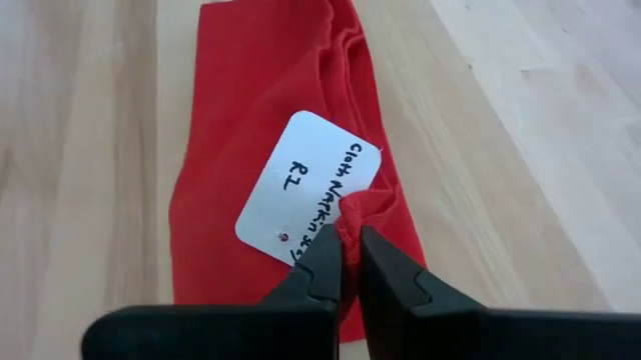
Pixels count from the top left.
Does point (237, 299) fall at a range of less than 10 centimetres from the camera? No
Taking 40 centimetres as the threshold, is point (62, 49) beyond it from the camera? No
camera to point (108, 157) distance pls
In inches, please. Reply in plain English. Point (108, 157) is at a depth of 6.9 inches.
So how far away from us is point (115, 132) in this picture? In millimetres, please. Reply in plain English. The estimated depth of point (115, 132) from the camera is 184 millimetres.
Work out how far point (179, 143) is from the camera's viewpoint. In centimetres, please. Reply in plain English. From the lens, point (179, 143) is about 18.7 centimetres away.
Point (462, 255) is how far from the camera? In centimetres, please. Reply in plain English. The range from the camera to point (462, 255) is 18.2 centimetres.
